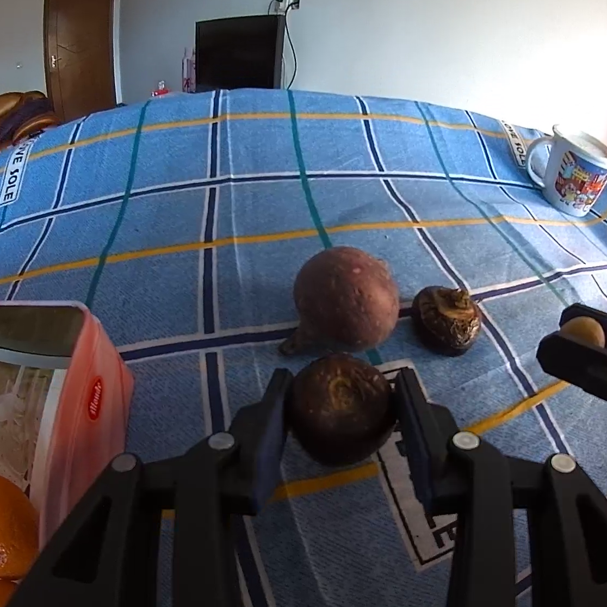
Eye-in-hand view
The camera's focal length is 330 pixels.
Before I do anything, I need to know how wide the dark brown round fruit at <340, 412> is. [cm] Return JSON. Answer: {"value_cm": 3.6}
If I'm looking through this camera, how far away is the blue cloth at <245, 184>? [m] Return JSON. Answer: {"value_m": 0.256}
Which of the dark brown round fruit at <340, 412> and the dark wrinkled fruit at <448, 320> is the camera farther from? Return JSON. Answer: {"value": "dark wrinkled fruit"}
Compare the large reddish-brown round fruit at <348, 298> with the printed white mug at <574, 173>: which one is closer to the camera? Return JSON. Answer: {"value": "large reddish-brown round fruit"}
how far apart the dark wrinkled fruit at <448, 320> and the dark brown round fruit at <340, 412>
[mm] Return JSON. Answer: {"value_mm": 84}
